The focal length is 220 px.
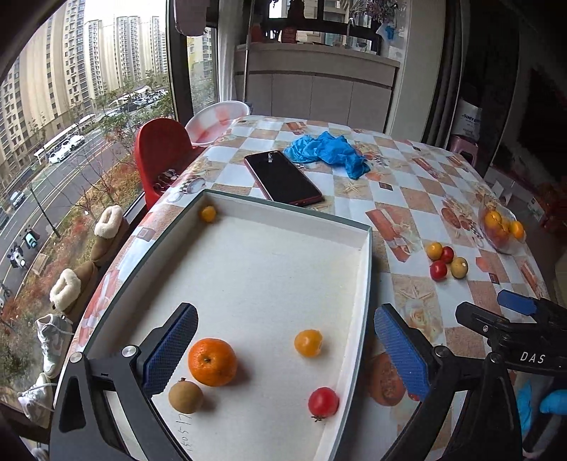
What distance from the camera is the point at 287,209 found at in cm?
24.3

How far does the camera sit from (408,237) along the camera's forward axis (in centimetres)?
26.4

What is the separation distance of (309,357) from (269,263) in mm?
105

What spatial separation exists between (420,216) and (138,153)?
896 millimetres

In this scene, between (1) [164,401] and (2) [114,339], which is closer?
(1) [164,401]

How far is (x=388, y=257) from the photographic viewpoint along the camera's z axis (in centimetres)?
23.8

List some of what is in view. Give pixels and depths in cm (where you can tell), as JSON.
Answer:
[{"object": "white tray", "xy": [247, 276], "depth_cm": 21.3}, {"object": "box", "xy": [361, 280]}]

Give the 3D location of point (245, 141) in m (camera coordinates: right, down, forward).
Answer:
(-0.090, -0.221, 0.437)

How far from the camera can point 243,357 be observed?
15.8 cm

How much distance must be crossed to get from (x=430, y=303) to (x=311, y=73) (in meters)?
1.556

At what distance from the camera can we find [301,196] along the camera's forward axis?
29.5cm

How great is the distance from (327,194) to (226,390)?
28.1 cm

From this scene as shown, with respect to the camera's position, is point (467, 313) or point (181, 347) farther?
point (467, 313)

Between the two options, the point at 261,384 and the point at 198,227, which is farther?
the point at 198,227

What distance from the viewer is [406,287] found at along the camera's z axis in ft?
0.695

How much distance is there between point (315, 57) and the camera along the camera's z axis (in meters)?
1.061

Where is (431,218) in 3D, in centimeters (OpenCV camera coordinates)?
(23.5, -3.8, 29.5)

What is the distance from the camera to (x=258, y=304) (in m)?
0.194
